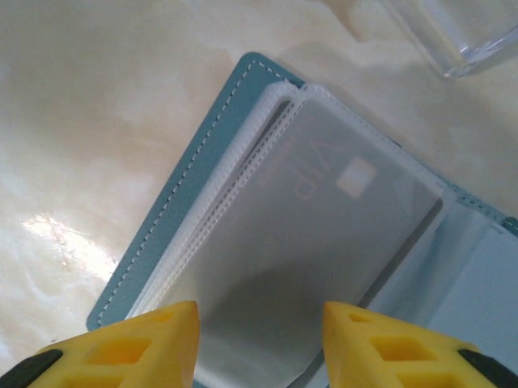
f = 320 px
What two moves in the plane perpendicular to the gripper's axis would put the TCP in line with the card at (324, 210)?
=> 19 mm right, 27 mm up.
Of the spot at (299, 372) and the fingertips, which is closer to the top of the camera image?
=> The fingertips.
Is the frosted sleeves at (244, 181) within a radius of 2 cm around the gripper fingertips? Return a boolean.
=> False
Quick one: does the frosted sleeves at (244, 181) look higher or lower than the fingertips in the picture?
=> Higher.
